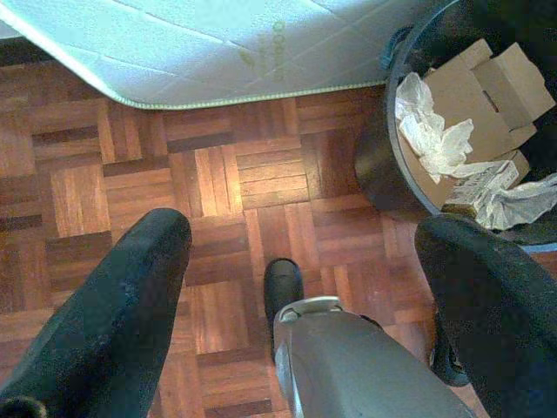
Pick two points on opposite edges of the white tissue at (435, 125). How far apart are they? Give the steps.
Real size ≈ 17.3 cm
Edges: (405, 78), (468, 176)
Size in pixels = √((468 - 405)² + (176 - 78)²) = 117 px
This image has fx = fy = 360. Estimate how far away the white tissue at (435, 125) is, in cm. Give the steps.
Distance from the camera = focal length × real size / size in pixels = 360 × 17.3 / 117 = 53.2 cm
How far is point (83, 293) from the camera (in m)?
0.06
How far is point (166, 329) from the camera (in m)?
0.08
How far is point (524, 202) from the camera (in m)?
0.46
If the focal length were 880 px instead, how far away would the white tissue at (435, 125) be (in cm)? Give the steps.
Distance from the camera = focal length × real size / size in pixels = 880 × 17.3 / 117 = 130.1 cm
